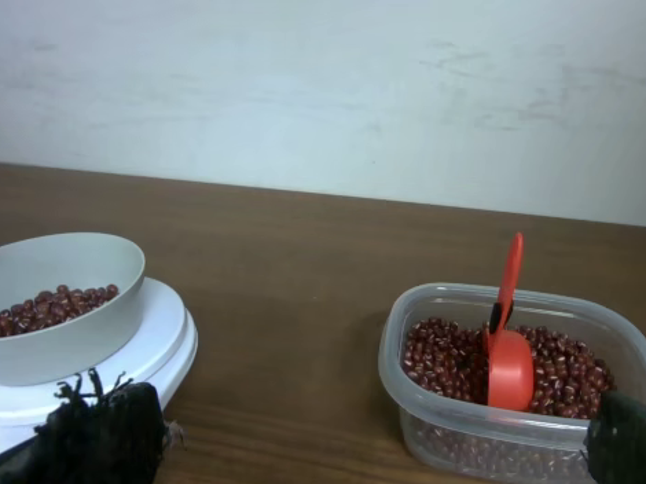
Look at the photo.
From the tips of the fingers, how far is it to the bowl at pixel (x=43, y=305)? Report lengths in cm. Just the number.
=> 31.2
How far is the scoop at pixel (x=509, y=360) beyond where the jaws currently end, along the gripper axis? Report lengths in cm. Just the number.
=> 14.3
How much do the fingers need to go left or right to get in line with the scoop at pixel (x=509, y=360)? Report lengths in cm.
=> 7.5 right
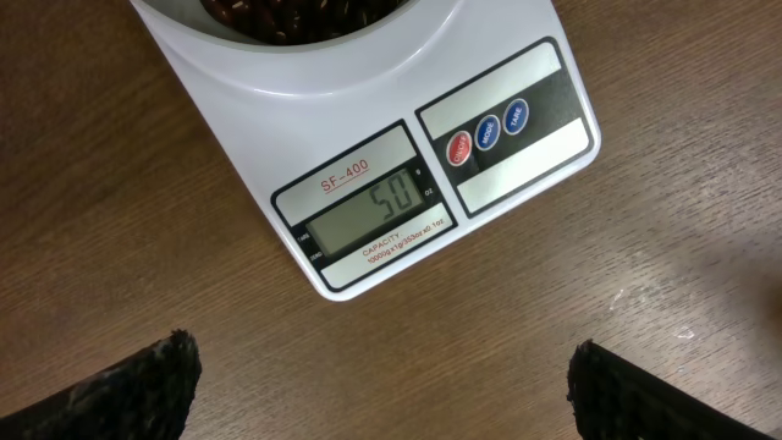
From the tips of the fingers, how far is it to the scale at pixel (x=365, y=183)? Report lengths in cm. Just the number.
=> 9.7
